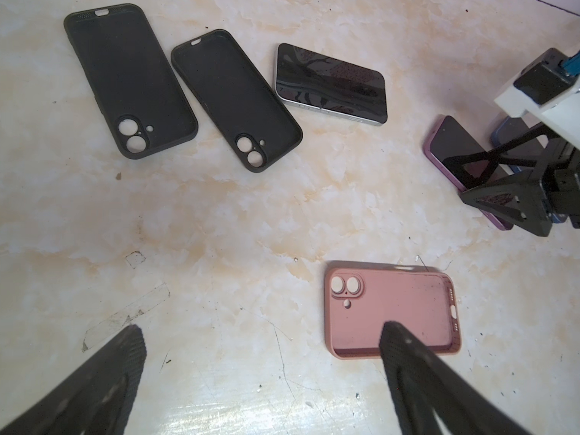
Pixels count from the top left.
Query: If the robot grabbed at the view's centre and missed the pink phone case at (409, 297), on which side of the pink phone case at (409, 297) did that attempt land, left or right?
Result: Left.
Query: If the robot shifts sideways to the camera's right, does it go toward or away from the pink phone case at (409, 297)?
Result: Toward.
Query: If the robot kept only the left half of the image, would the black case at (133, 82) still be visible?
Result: Yes.
